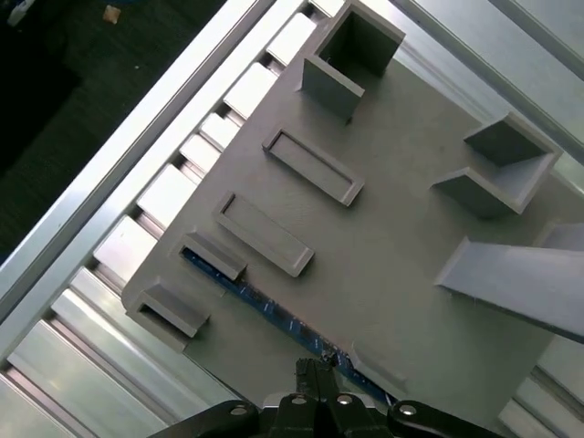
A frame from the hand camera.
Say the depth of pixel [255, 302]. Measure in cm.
18.2
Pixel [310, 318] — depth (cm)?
20.6
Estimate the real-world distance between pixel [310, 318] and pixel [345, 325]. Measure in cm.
2.0
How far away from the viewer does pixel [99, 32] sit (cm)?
105.6
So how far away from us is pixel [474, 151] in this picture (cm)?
20.7
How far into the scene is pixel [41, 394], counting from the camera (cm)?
21.2
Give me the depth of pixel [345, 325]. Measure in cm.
20.6
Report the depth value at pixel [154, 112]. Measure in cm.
21.3
